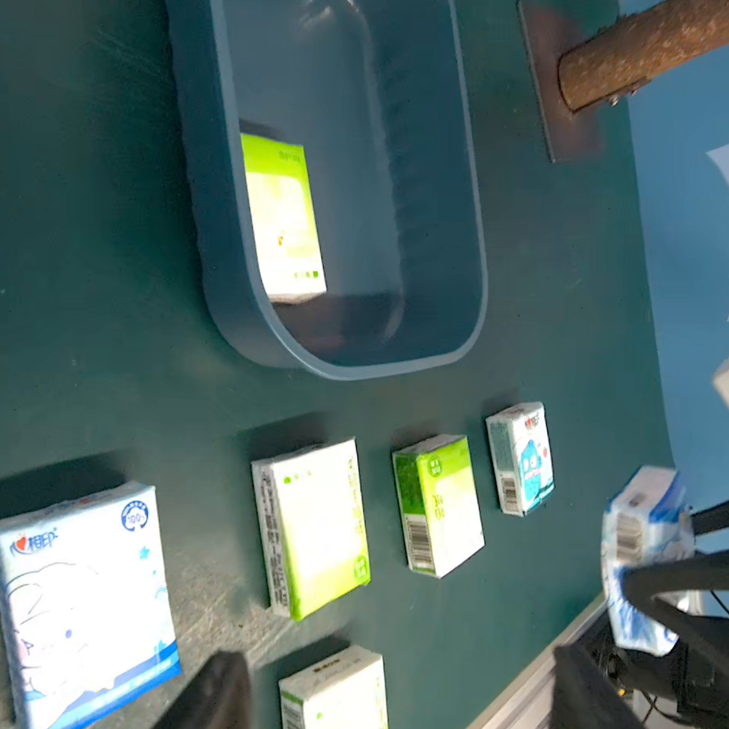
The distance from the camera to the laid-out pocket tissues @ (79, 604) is 7.3 inches.
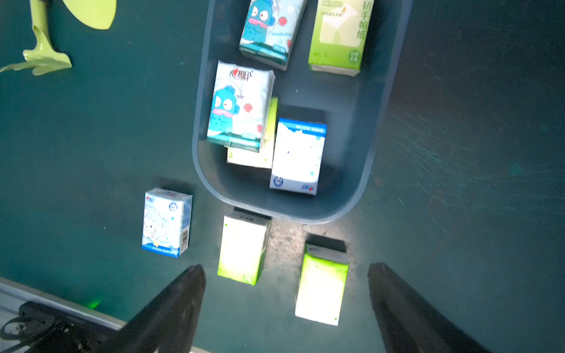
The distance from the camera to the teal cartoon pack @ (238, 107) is 7.5 inches.
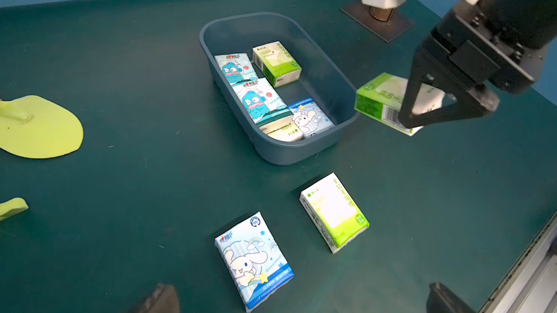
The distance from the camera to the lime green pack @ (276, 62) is 15.8 inches.
